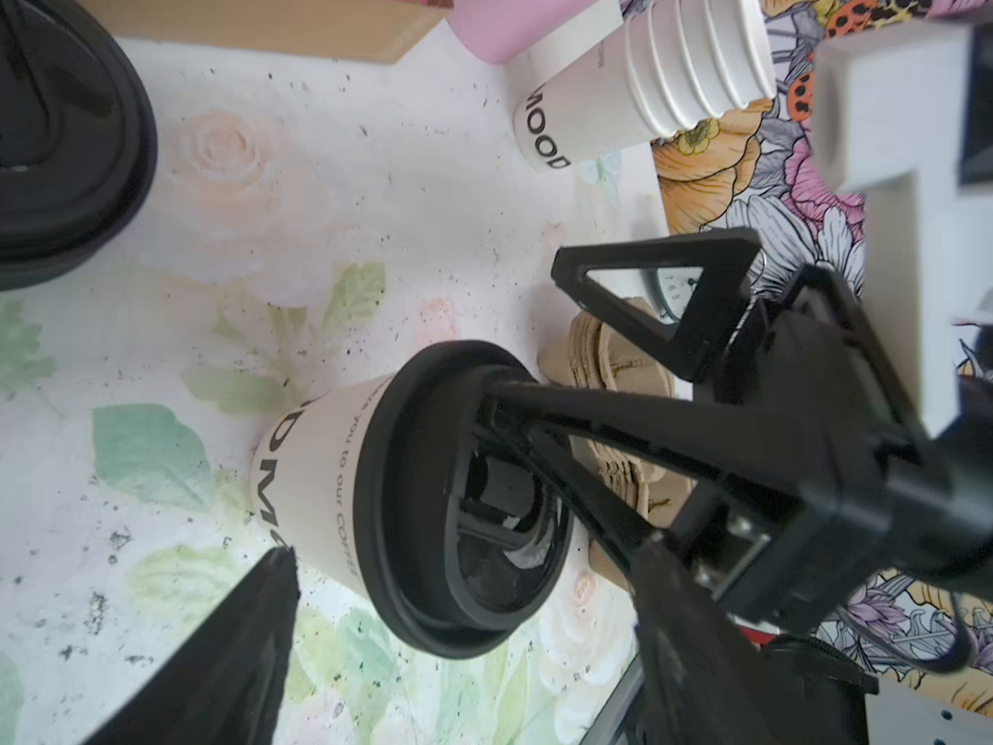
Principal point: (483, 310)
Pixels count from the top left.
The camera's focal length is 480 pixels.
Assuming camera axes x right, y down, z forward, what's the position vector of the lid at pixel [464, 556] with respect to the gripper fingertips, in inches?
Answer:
(-0.1, 0.6, 1.4)
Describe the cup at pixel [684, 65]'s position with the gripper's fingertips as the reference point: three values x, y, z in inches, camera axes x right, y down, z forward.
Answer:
(5.5, -7.6, 8.6)
